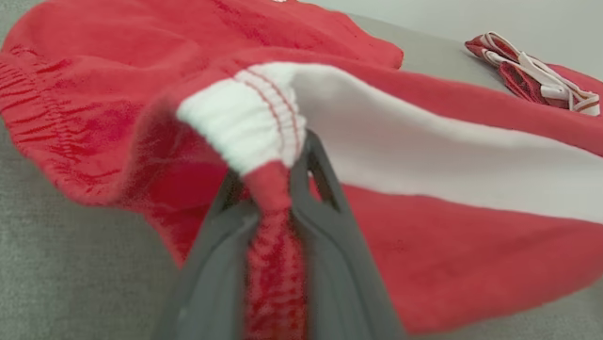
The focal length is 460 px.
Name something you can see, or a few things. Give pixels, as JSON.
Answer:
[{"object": "garment", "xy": [468, 262]}]

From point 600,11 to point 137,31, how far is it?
94.5 centimetres

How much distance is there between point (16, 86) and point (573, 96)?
45.9 cm

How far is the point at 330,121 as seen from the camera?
4.69 inches

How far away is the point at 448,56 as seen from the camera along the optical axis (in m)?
0.481

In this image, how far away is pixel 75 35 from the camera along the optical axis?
0.182 m

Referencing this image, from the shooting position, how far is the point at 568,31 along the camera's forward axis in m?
0.861

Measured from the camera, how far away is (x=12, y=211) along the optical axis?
6.07 inches

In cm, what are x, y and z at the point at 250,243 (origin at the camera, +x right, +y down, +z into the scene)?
(-0.8, 1.1, 7.4)

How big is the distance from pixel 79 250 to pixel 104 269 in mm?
11

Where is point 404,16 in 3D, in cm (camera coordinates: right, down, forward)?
(16.1, -23.9, 70.1)

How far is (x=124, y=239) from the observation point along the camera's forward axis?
169 mm

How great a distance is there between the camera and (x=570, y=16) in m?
0.832

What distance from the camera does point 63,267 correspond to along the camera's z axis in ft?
0.499

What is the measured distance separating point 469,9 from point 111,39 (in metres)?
0.687
